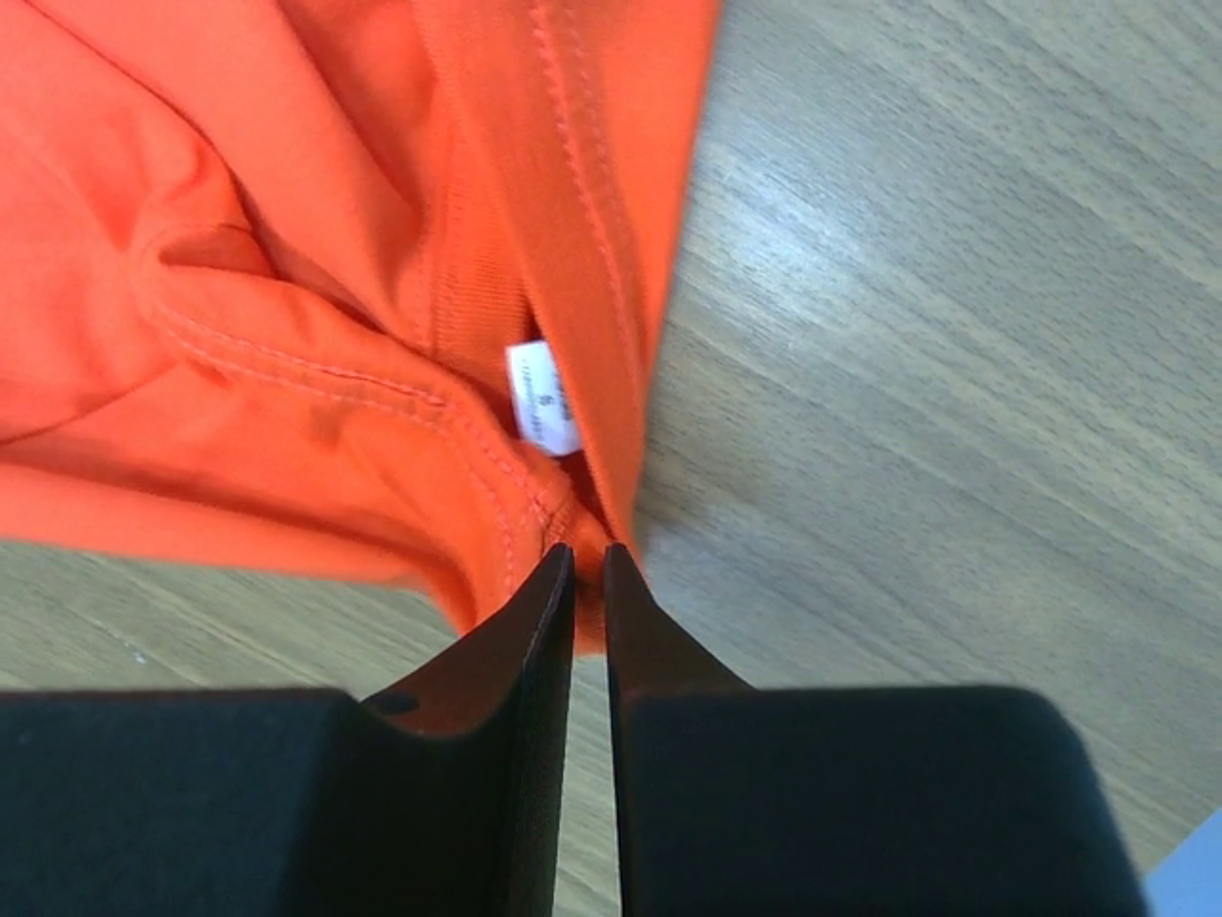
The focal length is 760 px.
[request] If the gripper is at the image centre, which way, right or left, must it move in the image to reach the fabric seen at <294, 214>?
[reply] left
[request] If the image is split into two equal columns numbered 0 and 1 from the right, which holds the fabric seen at <294, 214>, column 0 or column 1?
[reply] column 1
